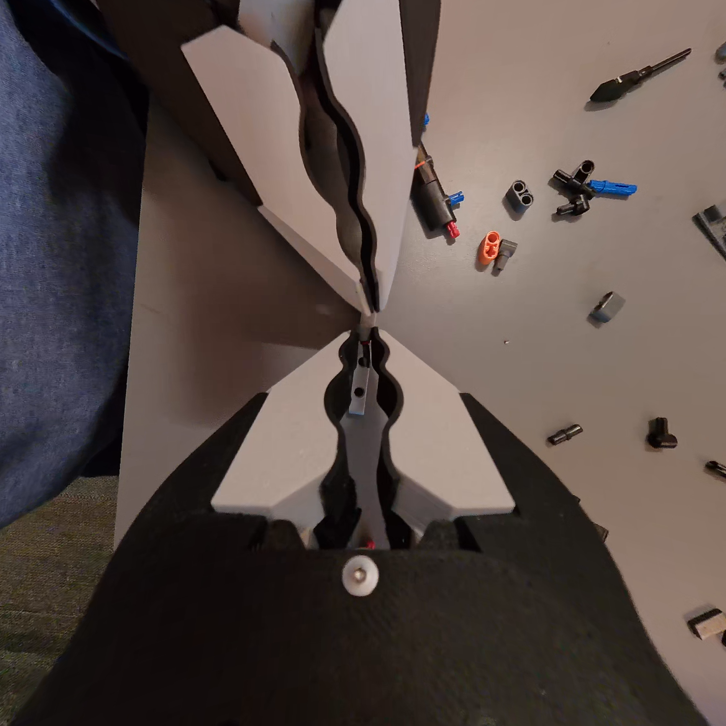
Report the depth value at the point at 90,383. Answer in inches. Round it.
It's about 7 inches away.
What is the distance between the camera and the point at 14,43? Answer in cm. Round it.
14 centimeters, roughly.
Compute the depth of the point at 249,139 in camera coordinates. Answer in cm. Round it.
10 centimeters.
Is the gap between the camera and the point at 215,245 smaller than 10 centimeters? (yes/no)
No.
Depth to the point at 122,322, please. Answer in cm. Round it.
19 centimeters.
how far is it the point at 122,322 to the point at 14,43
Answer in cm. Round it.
13 centimeters
